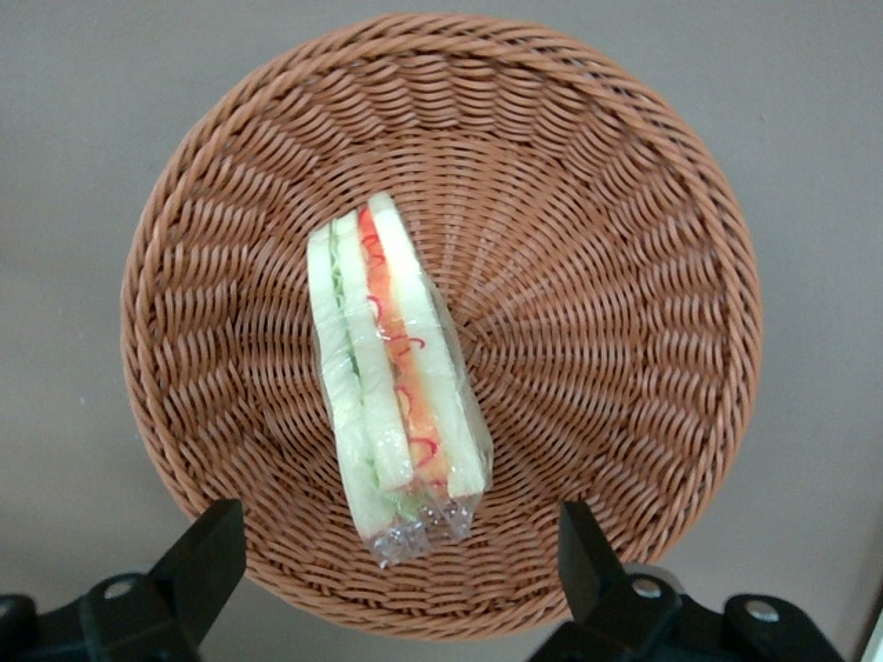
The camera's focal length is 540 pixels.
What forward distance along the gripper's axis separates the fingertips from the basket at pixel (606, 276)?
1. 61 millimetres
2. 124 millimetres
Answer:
2.
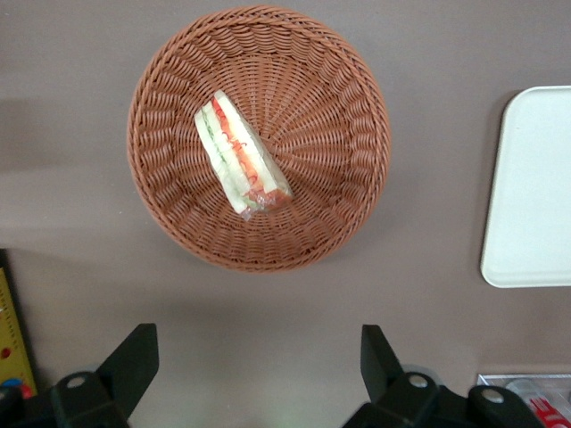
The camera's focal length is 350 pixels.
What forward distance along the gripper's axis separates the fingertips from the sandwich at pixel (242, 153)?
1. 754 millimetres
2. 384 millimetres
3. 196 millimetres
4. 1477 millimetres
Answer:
3.
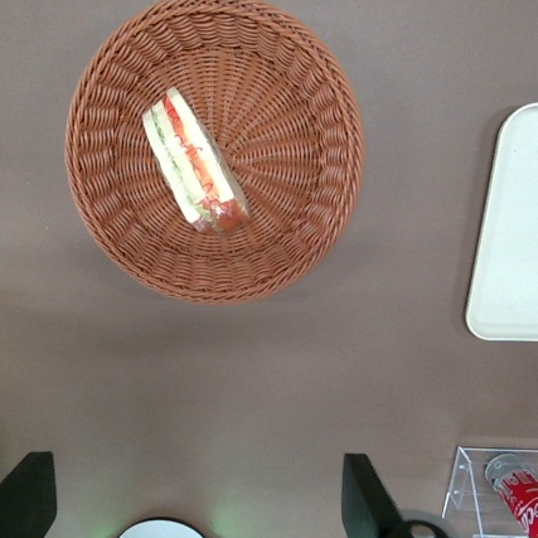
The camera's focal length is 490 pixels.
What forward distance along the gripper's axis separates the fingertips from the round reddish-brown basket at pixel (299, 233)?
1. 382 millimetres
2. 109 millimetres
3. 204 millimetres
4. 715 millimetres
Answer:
1.
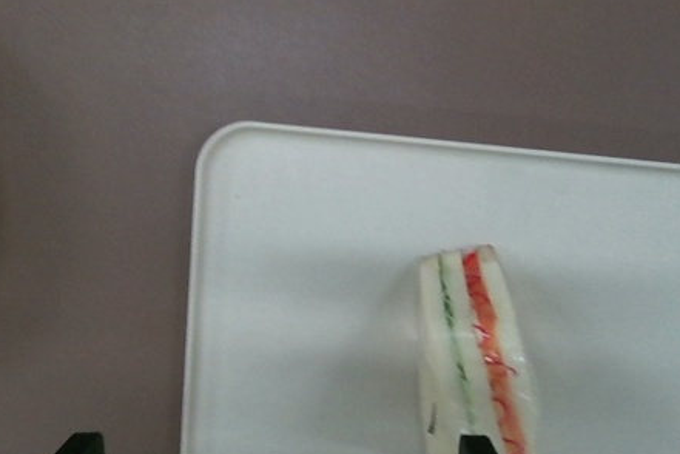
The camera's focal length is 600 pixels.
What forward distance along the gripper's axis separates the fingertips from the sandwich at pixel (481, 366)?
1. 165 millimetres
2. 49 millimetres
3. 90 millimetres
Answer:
1.
